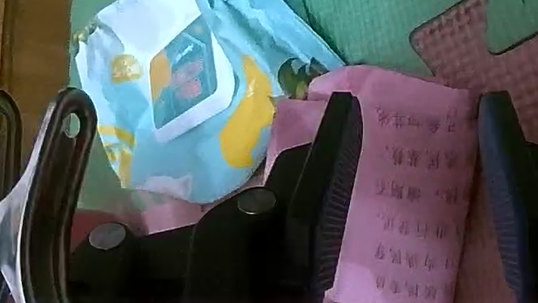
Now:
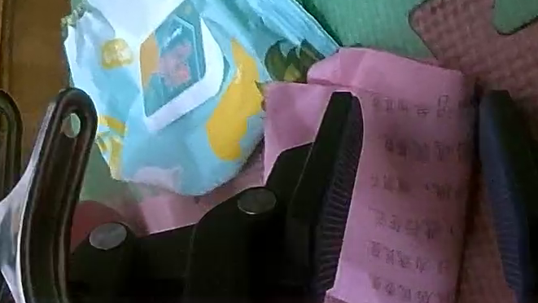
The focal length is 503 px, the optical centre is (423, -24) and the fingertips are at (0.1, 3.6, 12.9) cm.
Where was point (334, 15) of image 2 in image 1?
[341, 35]
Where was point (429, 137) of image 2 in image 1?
[431, 145]
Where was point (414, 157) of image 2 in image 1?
[418, 164]
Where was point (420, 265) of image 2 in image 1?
[428, 263]
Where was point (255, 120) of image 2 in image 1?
[266, 131]
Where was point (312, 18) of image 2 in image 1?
[320, 38]
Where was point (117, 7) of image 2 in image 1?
[128, 24]
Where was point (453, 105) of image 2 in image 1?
[458, 120]
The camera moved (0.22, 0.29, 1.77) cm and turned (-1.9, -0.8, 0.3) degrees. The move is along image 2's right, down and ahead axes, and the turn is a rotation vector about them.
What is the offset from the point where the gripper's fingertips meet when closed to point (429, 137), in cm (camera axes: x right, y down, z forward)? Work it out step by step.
Same point in image 1: (431, 145)
Lens distortion: too large to triangulate
Depth ≈ 12.3 cm
Right of the camera ≈ 0.2 cm
Down from the camera ≈ 4.1 cm
Offset = (right, down, depth) − fingertips = (0.2, 4.1, 12.3) − (0.1, 3.6, 12.9) = (0.1, 0.5, -0.6) cm
Would the fingertips close on that exact spot? yes
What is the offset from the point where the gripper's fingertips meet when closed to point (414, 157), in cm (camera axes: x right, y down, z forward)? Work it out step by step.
Same point in image 1: (418, 164)
Lens distortion: too large to triangulate
Depth ≈ 12.3 cm
Right of the camera ≈ -0.2 cm
Down from the camera ≈ 4.7 cm
Offset = (right, down, depth) − fingertips = (-0.2, 4.7, 12.3) − (0.1, 3.6, 12.9) = (-0.3, 1.1, -0.6) cm
Would the fingertips close on that exact spot? yes
